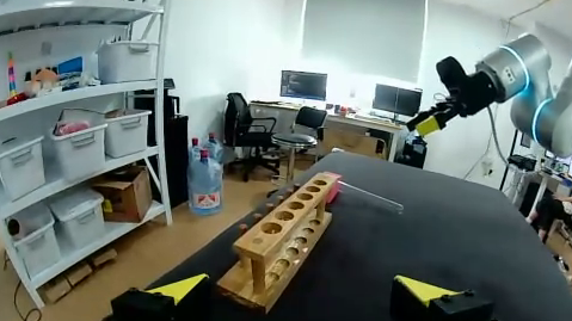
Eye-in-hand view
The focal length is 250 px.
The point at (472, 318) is 17.2 cm above the work surface.
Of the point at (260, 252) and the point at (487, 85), the point at (260, 252) is lower.
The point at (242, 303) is 0.0 cm above the work surface.
